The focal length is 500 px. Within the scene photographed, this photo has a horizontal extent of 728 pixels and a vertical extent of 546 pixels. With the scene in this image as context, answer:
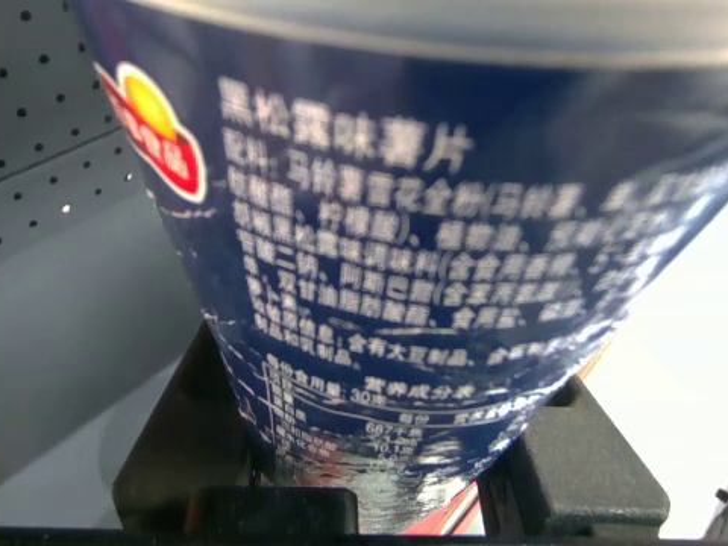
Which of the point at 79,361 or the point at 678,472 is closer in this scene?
the point at 79,361

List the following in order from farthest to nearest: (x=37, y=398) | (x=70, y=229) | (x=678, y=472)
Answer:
(x=678, y=472), (x=70, y=229), (x=37, y=398)

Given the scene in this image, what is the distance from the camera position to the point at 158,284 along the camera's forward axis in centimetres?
31.3

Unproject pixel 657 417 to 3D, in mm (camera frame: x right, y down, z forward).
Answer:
(259, 129, 462)

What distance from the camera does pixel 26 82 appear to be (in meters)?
0.277

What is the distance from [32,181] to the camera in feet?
1.003

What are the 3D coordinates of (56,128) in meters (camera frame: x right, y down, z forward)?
(-0.197, -0.093, 0.303)

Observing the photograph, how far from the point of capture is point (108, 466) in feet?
0.774

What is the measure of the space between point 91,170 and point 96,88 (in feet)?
0.185

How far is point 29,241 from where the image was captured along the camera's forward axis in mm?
317

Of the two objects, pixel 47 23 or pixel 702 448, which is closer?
pixel 47 23

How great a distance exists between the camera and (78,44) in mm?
289

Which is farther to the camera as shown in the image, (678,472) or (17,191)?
(678,472)

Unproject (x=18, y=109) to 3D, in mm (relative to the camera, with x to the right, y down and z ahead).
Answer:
(-210, -99, 285)

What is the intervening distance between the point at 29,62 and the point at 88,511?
0.250 metres

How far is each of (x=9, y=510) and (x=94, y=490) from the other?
38 mm

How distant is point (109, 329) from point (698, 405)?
50.1cm

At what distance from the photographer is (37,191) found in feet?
1.020

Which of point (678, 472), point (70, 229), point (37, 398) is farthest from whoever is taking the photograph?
point (678, 472)

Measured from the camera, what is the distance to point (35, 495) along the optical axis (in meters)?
0.222

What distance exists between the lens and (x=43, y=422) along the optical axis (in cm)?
24.4

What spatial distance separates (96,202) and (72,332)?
11.1 cm

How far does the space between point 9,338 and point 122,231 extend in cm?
10.3
